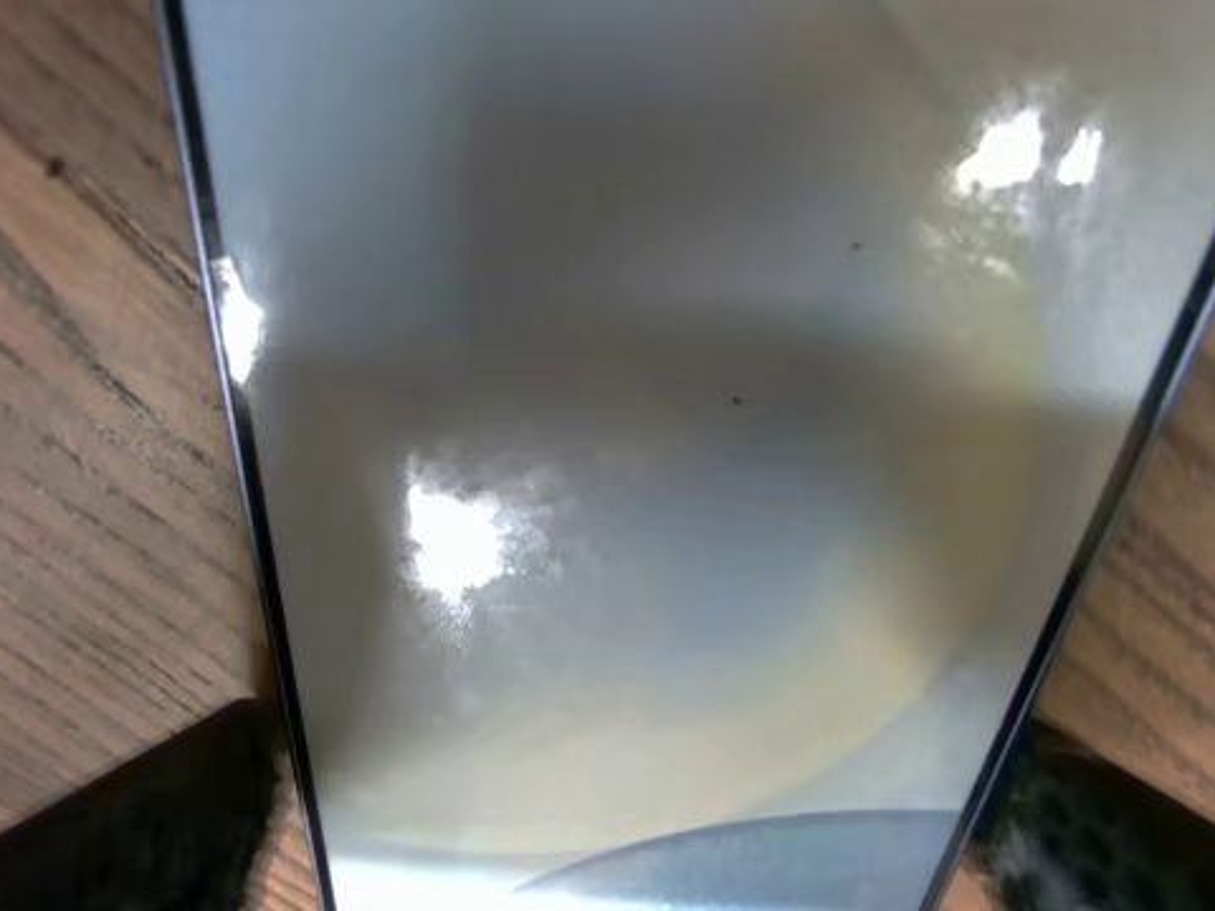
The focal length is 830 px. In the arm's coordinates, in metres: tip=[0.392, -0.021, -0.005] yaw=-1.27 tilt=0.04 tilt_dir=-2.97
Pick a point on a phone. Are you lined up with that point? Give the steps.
Phone: at (712, 282)
Spot straight below the gripper: (629, 741)
Offset right in the picture ≈ 0.007 m
Offset up in the picture ≈ 0.055 m
Picture right, in the arm's axes = (cos(yaw), sin(yaw)) = (cos(-1.27), sin(-1.27)) = (0.296, -0.955)
Picture up, in the arm's axes = (-sin(yaw), cos(yaw)) = (0.955, 0.296)
Move = offset right * picture right + offset up * picture up = 0.007 * (0.296, -0.955) + 0.055 * (0.955, 0.296) = (0.055, 0.010) m
Goal = tip + move = (0.392, -0.021) + (0.055, 0.010) = (0.447, -0.011) m
Distance to move = sqrt(0.055^2 + 0.010^2) = 0.056 m
Lined up (within 0.02 m)? 0.056 >= 0.02, so no
